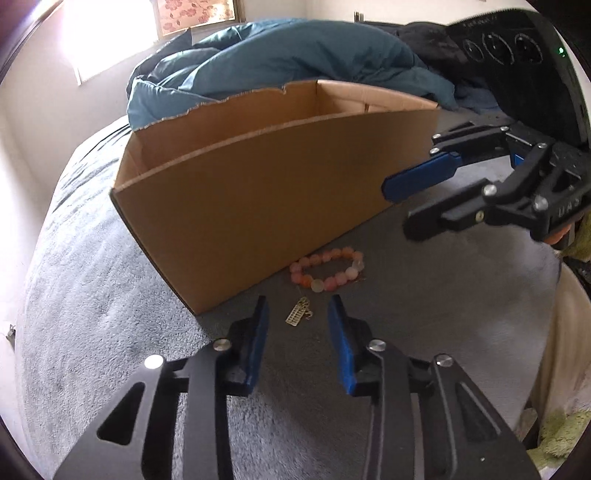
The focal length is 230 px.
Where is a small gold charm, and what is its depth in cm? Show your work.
Pixel: (298, 316)
Opposite edges: (288, 324), (309, 303)
Span in the image = sqrt((309 - 288)^2 + (324 - 303)^2) = 30 px
True span ≈ 2.1 cm
Depth = focal length * true span / span in the image = 230 * 2.1 / 30 = 16.1 cm
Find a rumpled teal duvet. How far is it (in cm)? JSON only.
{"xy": [295, 59], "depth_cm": 40.0}
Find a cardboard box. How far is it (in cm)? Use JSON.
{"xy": [258, 192], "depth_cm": 12.1}
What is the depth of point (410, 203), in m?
0.230
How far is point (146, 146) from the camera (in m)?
0.221
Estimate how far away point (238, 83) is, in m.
0.394
